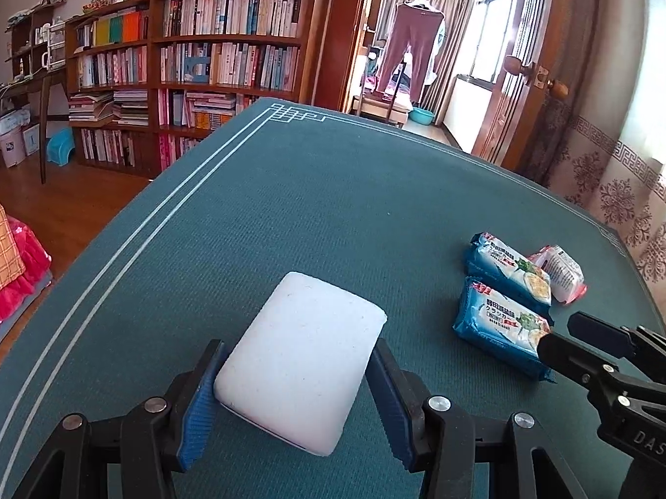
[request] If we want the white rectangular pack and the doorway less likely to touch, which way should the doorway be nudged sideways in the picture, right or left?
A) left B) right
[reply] B) right
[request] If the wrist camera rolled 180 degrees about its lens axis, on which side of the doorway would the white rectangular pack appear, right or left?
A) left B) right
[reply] B) right
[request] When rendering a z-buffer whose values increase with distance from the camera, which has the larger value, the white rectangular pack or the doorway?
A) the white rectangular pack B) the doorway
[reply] B) the doorway
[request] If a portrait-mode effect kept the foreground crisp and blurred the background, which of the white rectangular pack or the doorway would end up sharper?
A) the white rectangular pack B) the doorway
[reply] A) the white rectangular pack
